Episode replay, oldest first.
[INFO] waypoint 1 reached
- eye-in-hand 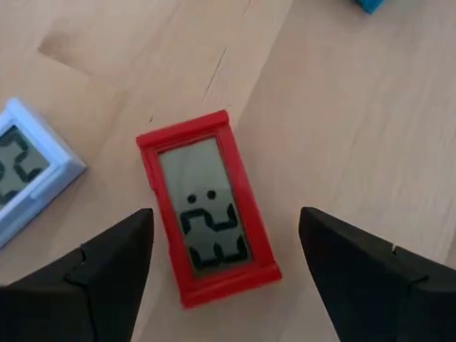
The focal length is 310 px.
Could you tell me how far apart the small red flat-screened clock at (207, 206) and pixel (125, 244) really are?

about 4.1 centimetres

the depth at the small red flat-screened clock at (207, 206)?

about 11.2 centimetres

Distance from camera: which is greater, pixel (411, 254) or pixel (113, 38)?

pixel (113, 38)

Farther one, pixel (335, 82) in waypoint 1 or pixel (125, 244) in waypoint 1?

pixel (335, 82) in waypoint 1

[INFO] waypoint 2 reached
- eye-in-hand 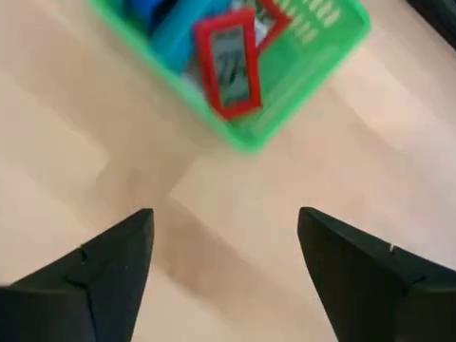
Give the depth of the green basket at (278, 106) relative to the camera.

about 19.4 centimetres

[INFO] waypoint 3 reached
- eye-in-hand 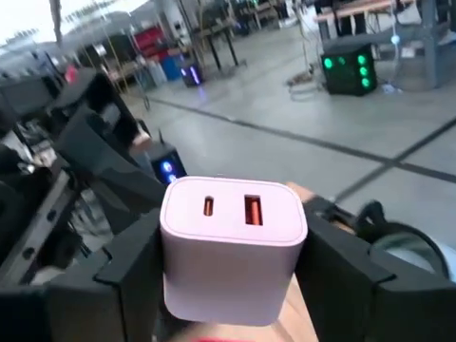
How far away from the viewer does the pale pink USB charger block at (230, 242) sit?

about 8.1 centimetres

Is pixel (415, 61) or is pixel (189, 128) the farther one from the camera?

pixel (189, 128)

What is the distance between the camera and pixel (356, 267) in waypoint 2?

about 7.6 centimetres

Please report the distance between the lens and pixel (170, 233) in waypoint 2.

about 22.5 centimetres

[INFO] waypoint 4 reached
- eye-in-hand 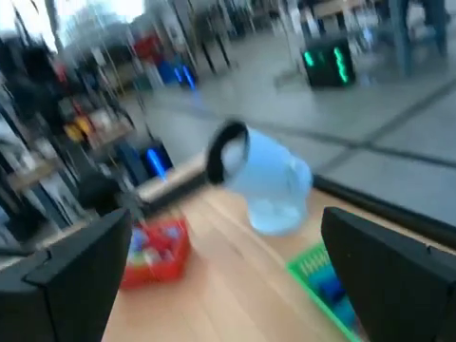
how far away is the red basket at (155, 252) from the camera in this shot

about 51.1 centimetres

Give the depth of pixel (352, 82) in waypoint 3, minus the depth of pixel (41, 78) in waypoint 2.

315.6 centimetres

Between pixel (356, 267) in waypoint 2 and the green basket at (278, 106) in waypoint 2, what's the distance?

about 13.4 centimetres

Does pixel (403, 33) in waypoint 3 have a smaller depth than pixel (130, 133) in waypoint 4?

no

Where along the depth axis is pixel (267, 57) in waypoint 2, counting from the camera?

about 22.7 centimetres

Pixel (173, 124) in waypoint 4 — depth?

about 482.2 centimetres

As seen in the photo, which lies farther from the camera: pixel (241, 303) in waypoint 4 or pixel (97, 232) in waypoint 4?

pixel (241, 303) in waypoint 4

